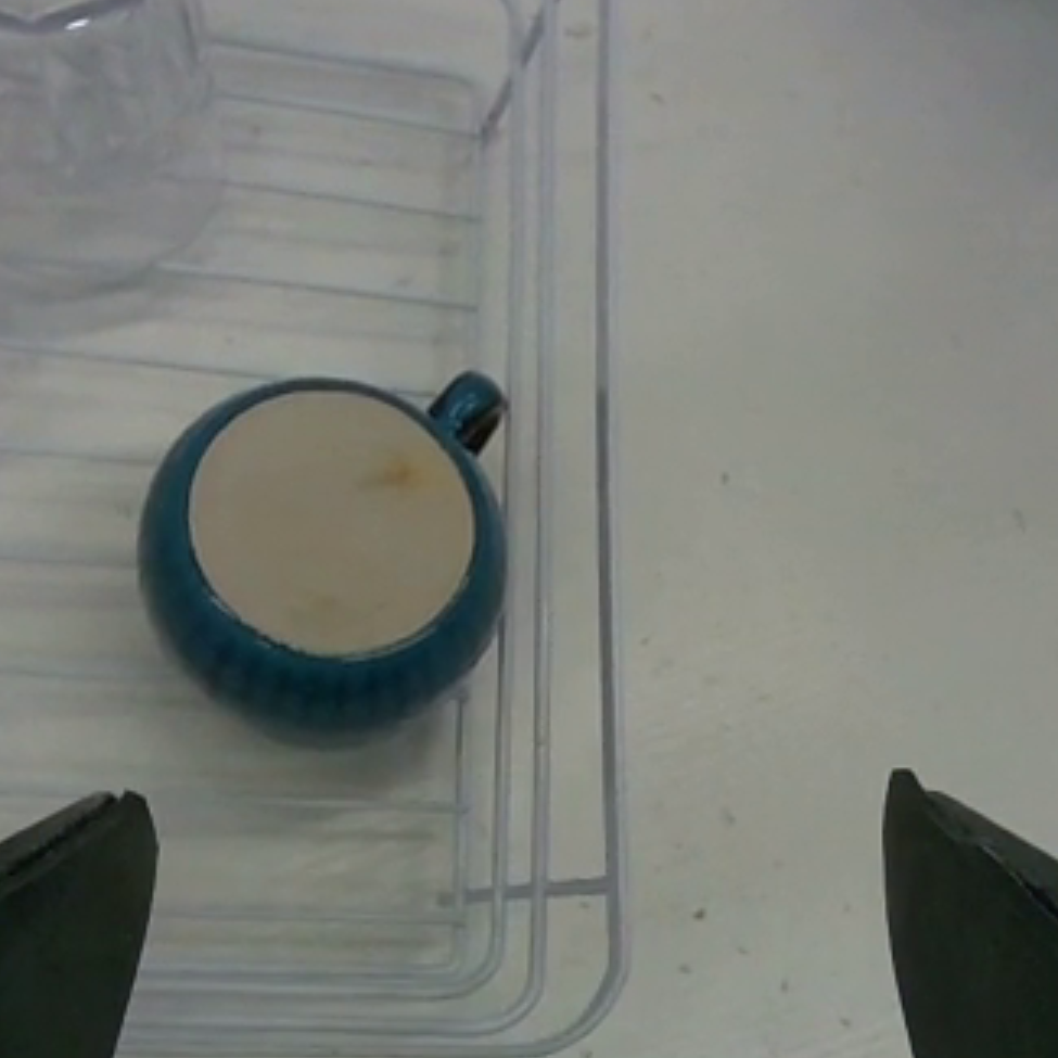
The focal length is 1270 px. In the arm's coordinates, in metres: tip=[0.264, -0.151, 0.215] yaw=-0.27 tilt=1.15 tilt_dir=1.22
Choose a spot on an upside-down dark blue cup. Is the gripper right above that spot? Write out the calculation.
Upside-down dark blue cup: at (323, 551)
Going straight down, the gripper lands at: (388, 989)
Offset right in the image ≈ -0.023 m
Offset up in the image ≈ 0.086 m
Image right, in the arm's axes = (cos(yaw), sin(yaw)) = (cos(-0.27), sin(-0.27)) = (0.964, -0.267)
Image up, in the arm's axes = (-sin(yaw), cos(yaw)) = (0.267, 0.964)
Move = offset right · image right + offset up · image up = -0.023 · (0.964, -0.267) + 0.086 · (0.267, 0.964) = (0.001, 0.089) m
Target = tip + move = (0.264, -0.151) + (0.001, 0.089) = (0.265, -0.062) m
Distance to move = √(0.001² + 0.089²) = 0.089 m
Lined up (within 0.02 m)? 0.089 ≥ 0.02, so no
